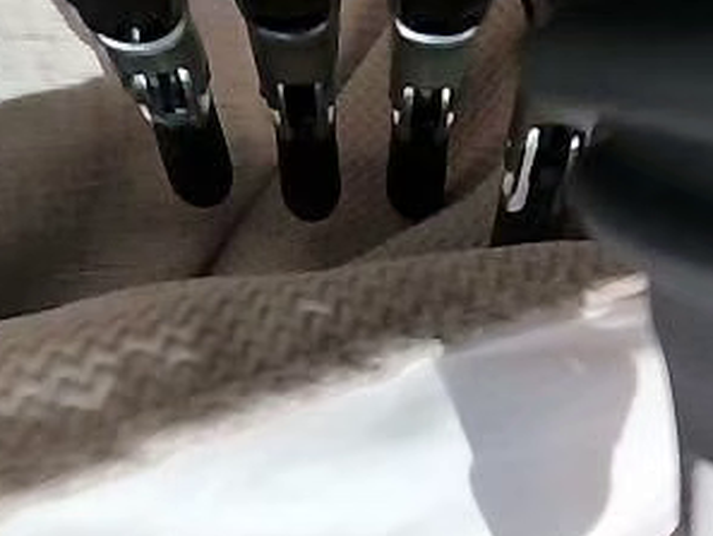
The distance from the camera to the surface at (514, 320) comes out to 11 cm.
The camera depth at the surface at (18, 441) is 8 cm.
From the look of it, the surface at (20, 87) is 15 cm from the camera.
